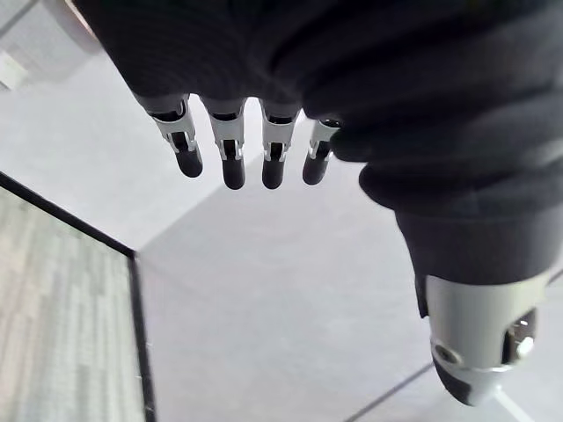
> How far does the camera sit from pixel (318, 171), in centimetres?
18.6 cm
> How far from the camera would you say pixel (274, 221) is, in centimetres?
100.4 cm
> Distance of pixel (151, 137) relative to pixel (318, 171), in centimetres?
105.2 cm
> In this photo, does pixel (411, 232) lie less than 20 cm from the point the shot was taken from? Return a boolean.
true
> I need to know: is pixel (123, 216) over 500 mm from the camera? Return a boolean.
true
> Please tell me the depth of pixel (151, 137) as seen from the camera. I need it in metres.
1.036 m
